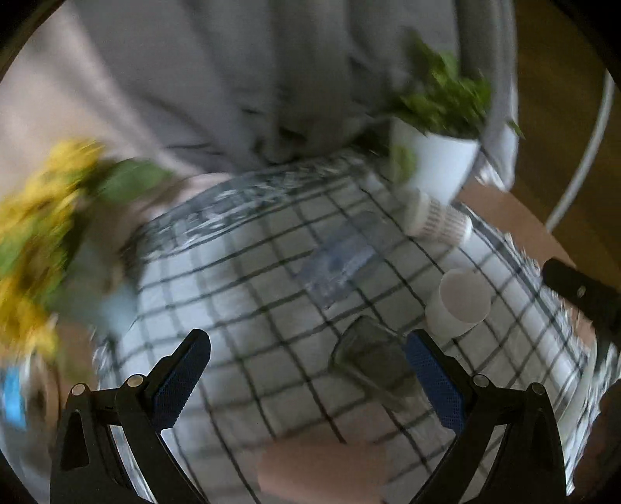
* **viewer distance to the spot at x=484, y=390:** 5.6 centimeters
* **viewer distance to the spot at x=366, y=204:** 38.5 centimeters
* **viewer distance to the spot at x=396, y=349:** 20.2 centimeters
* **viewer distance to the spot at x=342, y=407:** 22.0 centimeters
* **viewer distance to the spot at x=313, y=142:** 36.6 centimeters
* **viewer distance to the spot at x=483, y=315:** 19.8 centimeters
